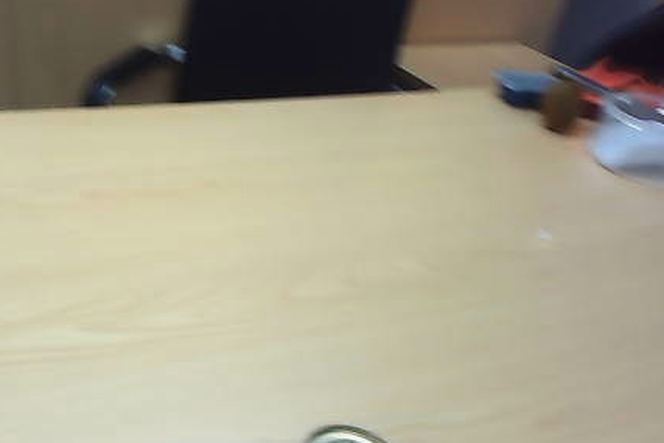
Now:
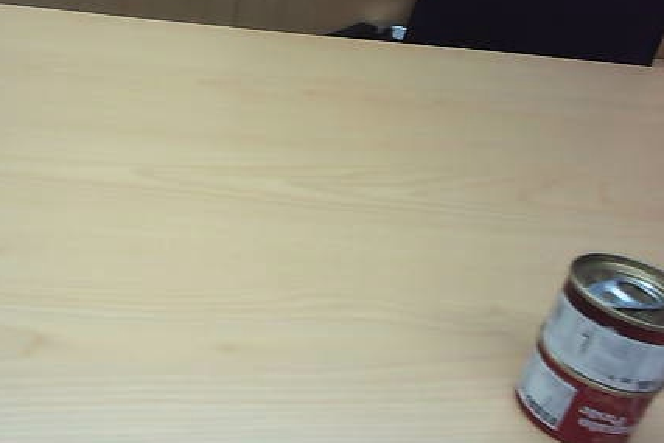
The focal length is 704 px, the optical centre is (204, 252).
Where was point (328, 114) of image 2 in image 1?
[108, 222]
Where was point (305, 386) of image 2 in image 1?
out of view
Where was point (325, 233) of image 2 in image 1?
[115, 390]
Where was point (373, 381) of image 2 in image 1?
out of view
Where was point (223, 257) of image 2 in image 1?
out of view
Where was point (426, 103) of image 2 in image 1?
[197, 187]
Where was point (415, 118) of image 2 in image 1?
[188, 211]
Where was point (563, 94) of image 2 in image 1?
[315, 147]
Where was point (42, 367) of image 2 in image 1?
out of view
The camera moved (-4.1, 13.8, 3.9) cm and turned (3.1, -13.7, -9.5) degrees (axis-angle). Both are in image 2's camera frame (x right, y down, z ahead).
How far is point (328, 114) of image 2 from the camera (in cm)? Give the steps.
Match in image 1: (108, 222)
Lens distortion: small
Without the rotation = (108, 222) rotated by (-3.1, 13.7, 9.5) degrees = (280, 259)
Parallax in y = 259 − 114 = 145 px
Pixels from centre = 259 − 252 = 7 px
Depth = (focal length × move down − pixels from centre × move ahead) / parallax = (704 × 13.8 − 7 × 3.9) / 145 = (9715.2 − 27.3) / 145 = 9687.9 / 145 = 66.8 cm
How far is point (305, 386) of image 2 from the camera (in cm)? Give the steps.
Match in image 1: out of view, so can't triangulate
Estimated depth ≈ 33.9 cm
